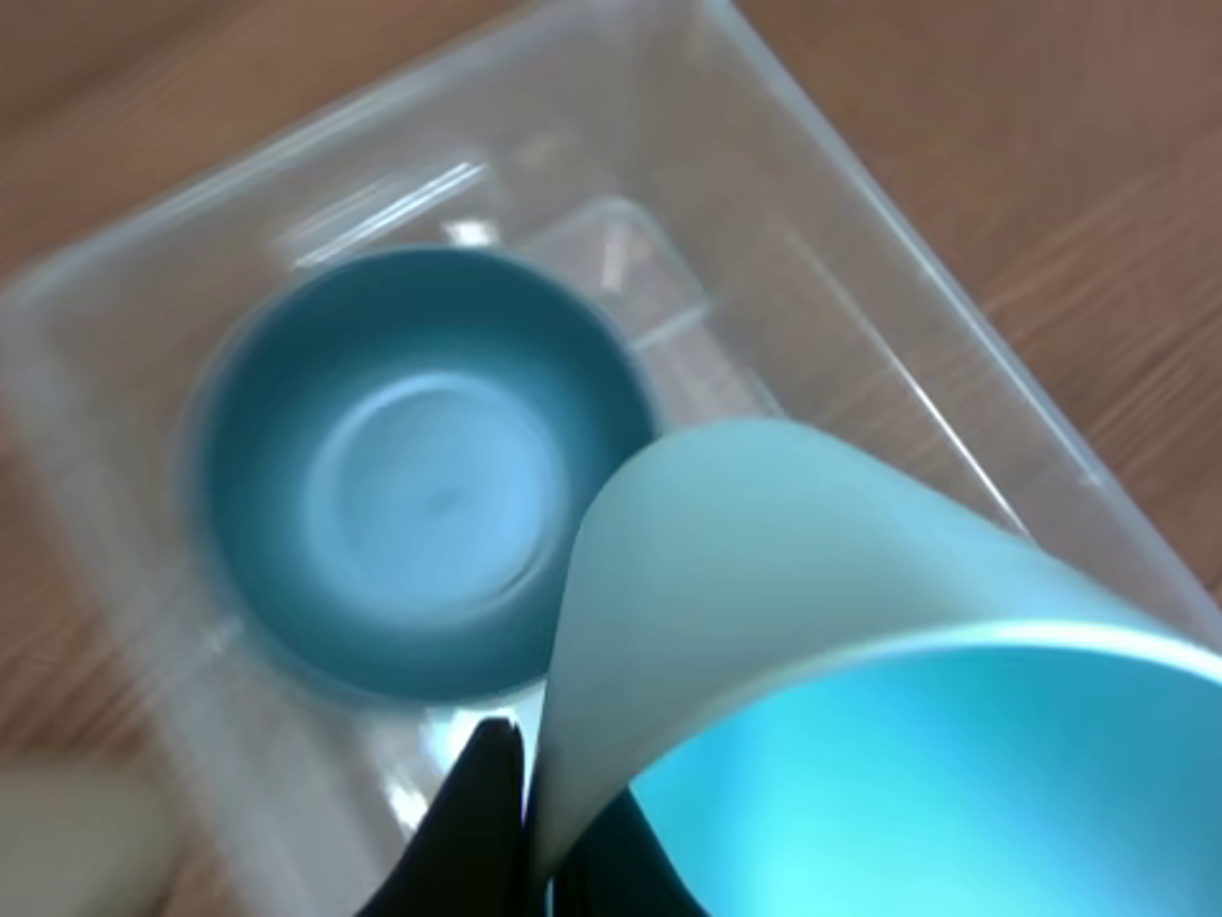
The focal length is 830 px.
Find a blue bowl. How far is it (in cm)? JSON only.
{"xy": [423, 411], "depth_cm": 35.4}
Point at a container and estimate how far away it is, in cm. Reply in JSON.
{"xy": [604, 141], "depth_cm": 42.8}
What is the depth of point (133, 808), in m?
0.35
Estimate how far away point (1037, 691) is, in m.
0.12
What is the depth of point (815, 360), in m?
0.40
